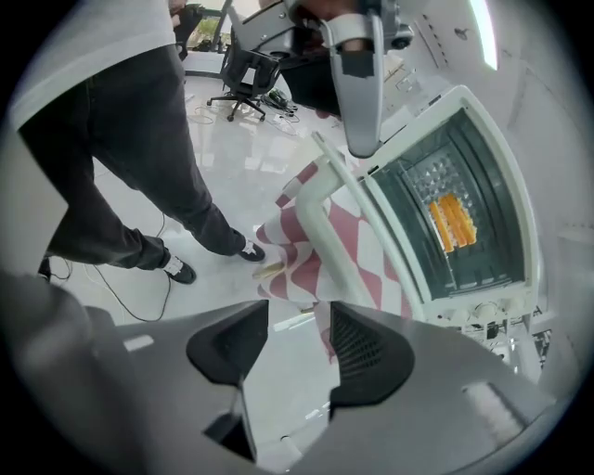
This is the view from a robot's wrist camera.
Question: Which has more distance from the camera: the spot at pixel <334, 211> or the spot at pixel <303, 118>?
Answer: The spot at pixel <303, 118>.

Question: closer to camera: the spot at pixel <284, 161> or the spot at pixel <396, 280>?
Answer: The spot at pixel <396, 280>.

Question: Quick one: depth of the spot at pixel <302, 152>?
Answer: Approx. 151.6 cm.

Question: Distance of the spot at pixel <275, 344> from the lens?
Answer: Approx. 68.4 cm.

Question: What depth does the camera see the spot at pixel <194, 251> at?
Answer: Approx. 67.7 cm.

